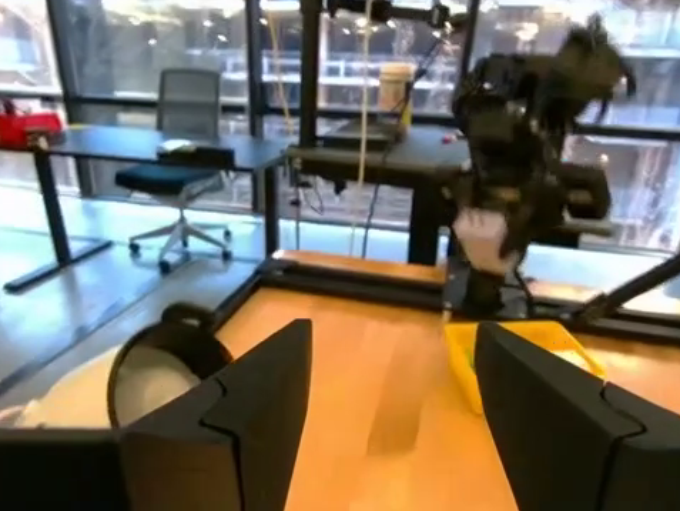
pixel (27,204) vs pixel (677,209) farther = pixel (27,204)
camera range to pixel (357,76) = 3.26 m
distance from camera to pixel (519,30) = 3.01 m
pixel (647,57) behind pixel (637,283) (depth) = 2.28 m
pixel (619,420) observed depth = 0.06 m
